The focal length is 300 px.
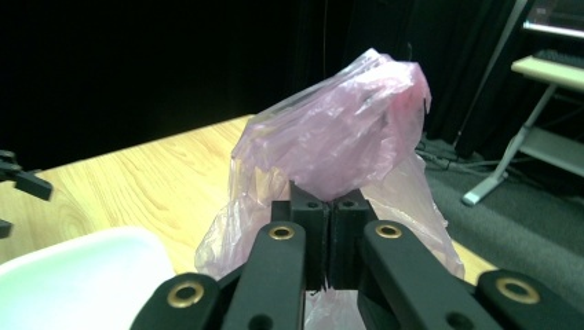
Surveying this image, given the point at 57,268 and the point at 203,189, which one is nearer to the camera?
the point at 57,268

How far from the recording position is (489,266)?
466 mm

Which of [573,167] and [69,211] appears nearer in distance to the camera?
[69,211]

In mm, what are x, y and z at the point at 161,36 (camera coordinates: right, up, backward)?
(-537, 533, -1235)

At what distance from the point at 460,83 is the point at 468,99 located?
0.124 m

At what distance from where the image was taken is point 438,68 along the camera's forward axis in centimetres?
199.1

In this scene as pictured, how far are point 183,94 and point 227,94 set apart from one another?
24.5cm

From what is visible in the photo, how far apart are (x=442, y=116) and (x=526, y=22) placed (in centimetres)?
69.0

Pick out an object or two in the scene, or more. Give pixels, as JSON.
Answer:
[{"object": "pink plastic bag", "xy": [345, 150]}]

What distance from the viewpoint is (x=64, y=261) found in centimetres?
24.2

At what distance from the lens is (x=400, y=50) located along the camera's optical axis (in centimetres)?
154.2

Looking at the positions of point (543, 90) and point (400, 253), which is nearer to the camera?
point (400, 253)

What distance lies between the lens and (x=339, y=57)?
5.649 feet

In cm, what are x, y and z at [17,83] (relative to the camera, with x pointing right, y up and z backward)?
(-92.7, 27.6, -100.6)

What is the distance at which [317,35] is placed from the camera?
159.0 centimetres

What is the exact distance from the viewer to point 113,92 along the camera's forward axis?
1.210 m

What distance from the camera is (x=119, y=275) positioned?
271mm

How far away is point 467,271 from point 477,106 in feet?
5.894
